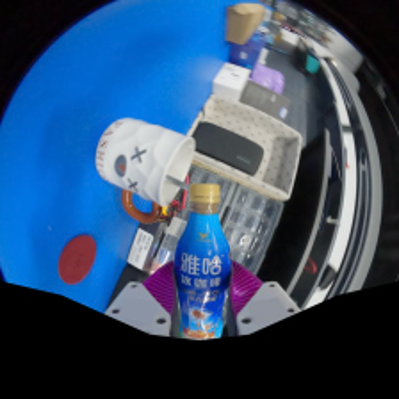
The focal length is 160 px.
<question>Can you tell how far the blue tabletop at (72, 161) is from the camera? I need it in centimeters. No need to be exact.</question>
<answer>I'd say 11 centimeters.</answer>
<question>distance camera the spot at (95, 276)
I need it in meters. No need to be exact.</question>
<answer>0.21 meters.</answer>
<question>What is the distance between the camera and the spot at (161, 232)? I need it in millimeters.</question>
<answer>I'd estimate 396 millimeters.</answer>
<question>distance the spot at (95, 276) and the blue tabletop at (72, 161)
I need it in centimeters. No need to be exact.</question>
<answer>22 centimeters or so.</answer>
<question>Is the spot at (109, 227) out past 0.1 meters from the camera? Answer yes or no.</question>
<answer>yes</answer>
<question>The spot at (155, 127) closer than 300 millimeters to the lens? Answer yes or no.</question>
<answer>yes</answer>
